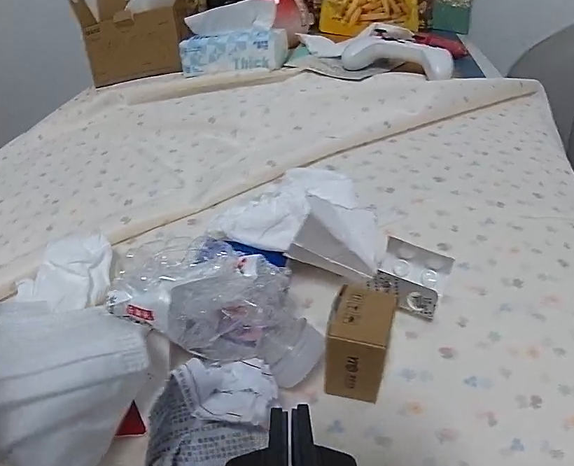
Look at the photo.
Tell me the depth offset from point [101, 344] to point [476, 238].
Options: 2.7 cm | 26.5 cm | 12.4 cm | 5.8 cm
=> 12.4 cm
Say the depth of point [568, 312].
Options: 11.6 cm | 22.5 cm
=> 22.5 cm
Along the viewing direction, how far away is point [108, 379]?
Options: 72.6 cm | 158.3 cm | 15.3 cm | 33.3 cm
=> 15.3 cm
